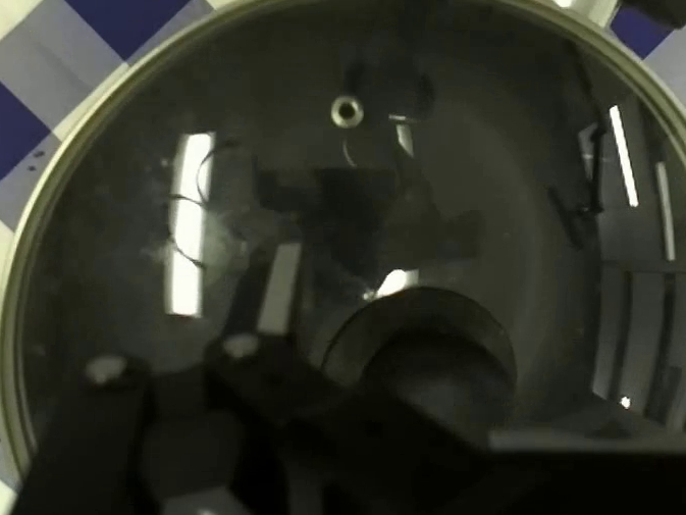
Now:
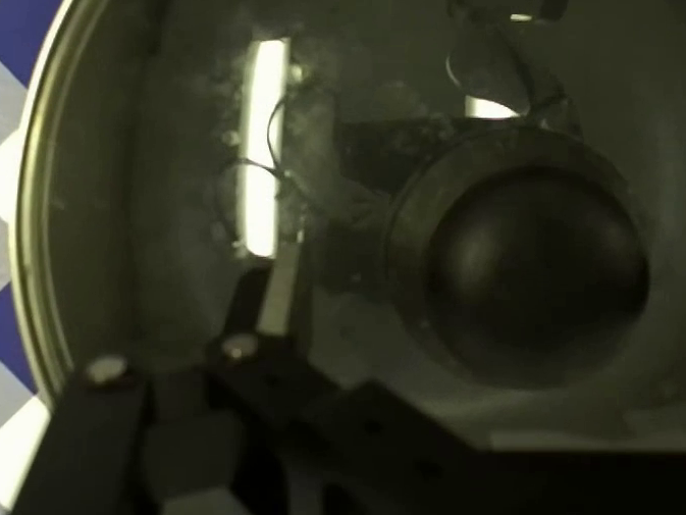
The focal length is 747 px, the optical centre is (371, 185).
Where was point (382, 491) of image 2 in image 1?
on the gripper
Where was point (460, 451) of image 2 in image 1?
on the gripper
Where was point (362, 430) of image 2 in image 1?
on the gripper
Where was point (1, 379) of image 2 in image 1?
out of view
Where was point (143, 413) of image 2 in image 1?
on the gripper
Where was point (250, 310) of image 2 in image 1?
on the gripper
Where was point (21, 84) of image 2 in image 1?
out of view
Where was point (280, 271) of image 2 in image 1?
on the gripper
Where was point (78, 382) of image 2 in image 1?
on the gripper
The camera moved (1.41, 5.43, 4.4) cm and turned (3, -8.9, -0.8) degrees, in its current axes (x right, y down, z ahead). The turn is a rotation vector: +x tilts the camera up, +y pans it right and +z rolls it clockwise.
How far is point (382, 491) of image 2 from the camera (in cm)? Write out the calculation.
In image 1: it moves with the camera, so can't triangulate
Depth by eye ~ 8.2 cm
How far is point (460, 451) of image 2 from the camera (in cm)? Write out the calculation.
In image 1: it moves with the camera, so can't triangulate
Depth by eye ~ 8.7 cm
